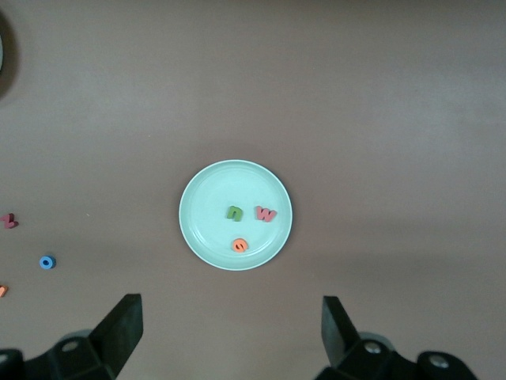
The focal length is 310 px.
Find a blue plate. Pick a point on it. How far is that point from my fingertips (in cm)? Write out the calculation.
Where the fingertips would meet: at (234, 302), depth ≈ 16.4 cm
Blue plate: at (239, 184), depth ≈ 54.8 cm
Ahead = object depth − fingertip depth = 54.8 − 16.4 = 38.4 cm
Right of the fingertips ≈ -1.6 cm
Down from the fingertips ≈ -7.3 cm
Total distance = √(ahead² + right² + down²) = √(38.4² + (-1.6)² + (-7.3)²) = 39.1 cm
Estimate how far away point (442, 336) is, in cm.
58.0
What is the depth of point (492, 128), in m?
0.529
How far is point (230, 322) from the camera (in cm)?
58.9
